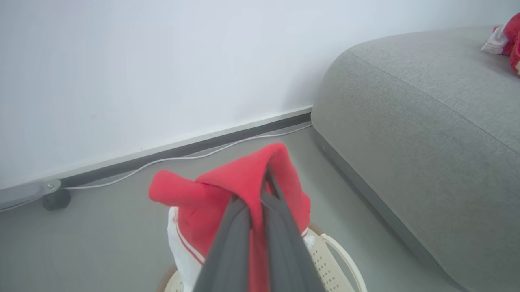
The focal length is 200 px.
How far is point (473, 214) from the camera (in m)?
0.287
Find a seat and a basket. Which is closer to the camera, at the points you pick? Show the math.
Seat: pixel (426, 122), depth ≈ 33.2 cm
Basket: pixel (325, 260), depth ≈ 37.3 cm
Compare the depths: 33.2 < 37.3
Closer: seat
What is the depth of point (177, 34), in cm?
43.9
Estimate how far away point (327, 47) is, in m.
0.626
